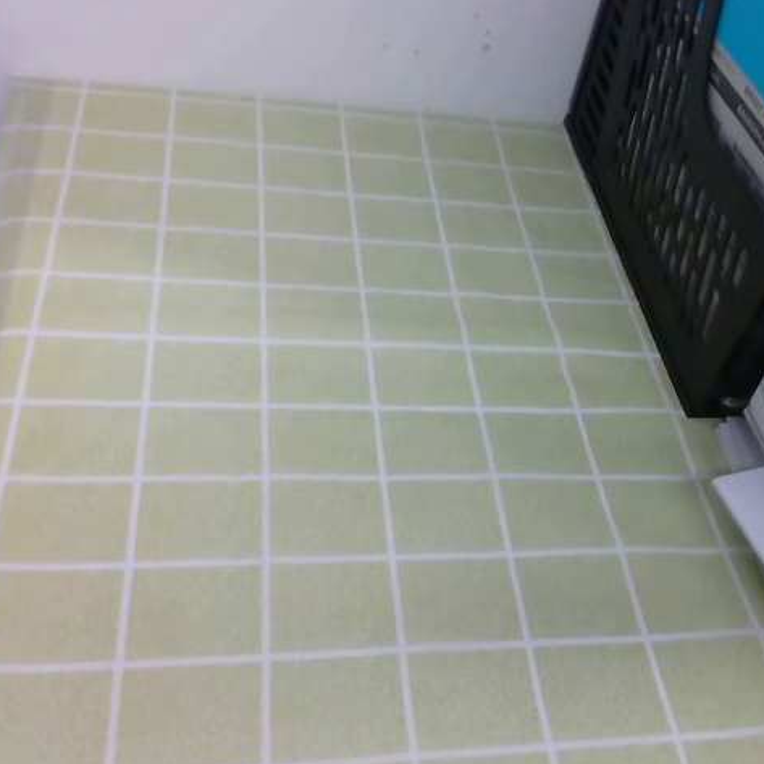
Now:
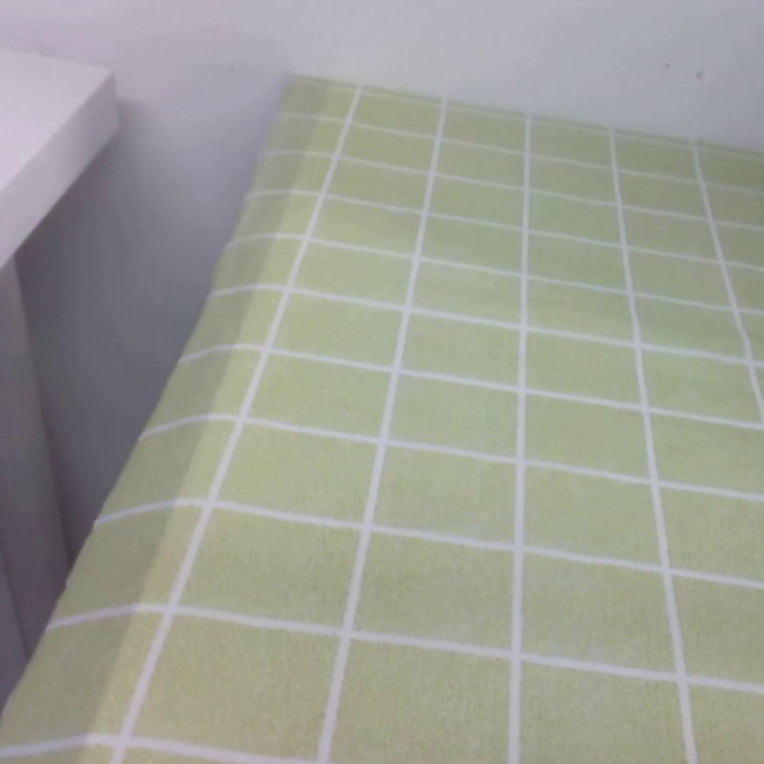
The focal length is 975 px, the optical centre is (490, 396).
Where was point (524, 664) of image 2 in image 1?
[272, 663]
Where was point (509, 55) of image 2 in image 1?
[231, 45]
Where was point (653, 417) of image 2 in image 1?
[382, 414]
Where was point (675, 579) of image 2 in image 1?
[400, 563]
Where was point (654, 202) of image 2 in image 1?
[383, 186]
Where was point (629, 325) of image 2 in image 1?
[360, 324]
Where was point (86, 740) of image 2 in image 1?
out of view
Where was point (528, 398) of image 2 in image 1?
[271, 413]
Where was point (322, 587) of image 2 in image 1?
[93, 627]
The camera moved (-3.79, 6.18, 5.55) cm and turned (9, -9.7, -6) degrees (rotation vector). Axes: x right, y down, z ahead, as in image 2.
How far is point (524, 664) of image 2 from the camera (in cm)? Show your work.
In image 1: (272, 663)
Lens distortion: small
With the camera's turn undone = (272, 663) rotated by (-9, 9.7, 6) degrees = (398, 810)
Parallax in y = 810 - 664 = 146 px
Pixels from centre = 810 - 396 = 414 px
Depth = (focal length · move down - pixels from centre · move ahead) / parallax = (975 · 6.18 - 414 · 5.55) / 146 = (6025.5 - 2297.7) / 146 = 3727.8 / 146 = 25.5 cm
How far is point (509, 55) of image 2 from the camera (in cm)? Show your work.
In image 1: (231, 45)
Lens distortion: small
With the camera's turn undone = (231, 45) rotated by (-9, 9.7, 6) degrees = (436, 202)
Parallax in y = 202 - 55 = 147 px
Pixels from centre = 202 - 396 = -194 px
Depth = (focal length · move down - pixels from centre · move ahead) / parallax = (975 · 6.18 - (-194) · 5.55) / 147 = (6025.5 - (-1076.7)) / 147 = 7102.2 / 147 = 48.3 cm
